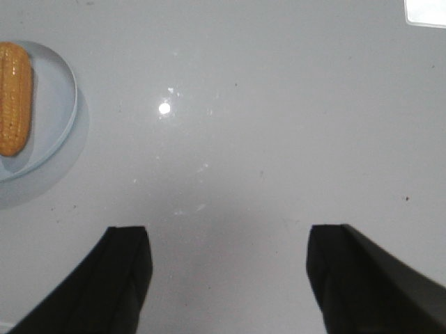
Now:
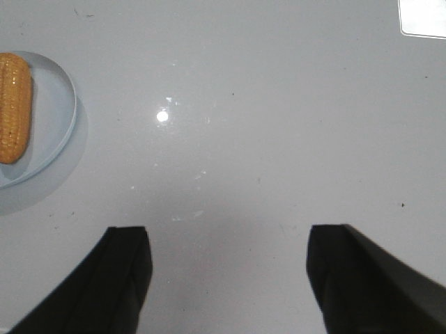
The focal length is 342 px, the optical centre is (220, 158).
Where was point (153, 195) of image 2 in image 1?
[155, 188]
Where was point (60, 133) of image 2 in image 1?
[61, 125]
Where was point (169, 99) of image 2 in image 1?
[171, 90]
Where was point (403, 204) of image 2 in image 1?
[407, 198]
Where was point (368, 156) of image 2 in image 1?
[373, 150]
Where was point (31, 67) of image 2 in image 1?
[31, 56]
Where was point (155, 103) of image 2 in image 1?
[156, 94]
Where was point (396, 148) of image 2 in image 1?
[401, 141]
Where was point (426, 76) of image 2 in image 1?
[433, 68]
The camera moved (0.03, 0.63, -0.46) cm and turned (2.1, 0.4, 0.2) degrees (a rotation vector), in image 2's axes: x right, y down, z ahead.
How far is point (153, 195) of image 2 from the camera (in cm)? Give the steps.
Same point in image 1: (155, 188)
Lens distortion: small
With the camera's turn undone = (155, 188) rotated by (-2.1, -0.4, -0.2) degrees = (152, 201)
Parallax in y = 201 - 195 = 6 px, too small to triangulate
Depth by eye ≈ 36.9 cm
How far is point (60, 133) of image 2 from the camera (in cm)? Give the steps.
Same point in image 1: (61, 125)
Lens distortion: small
With the camera's turn undone = (61, 125) rotated by (-2.1, -0.4, -0.2) degrees = (58, 138)
Parallax in y = 138 - 133 = 5 px, too small to triangulate
Depth by eye ≈ 40.0 cm
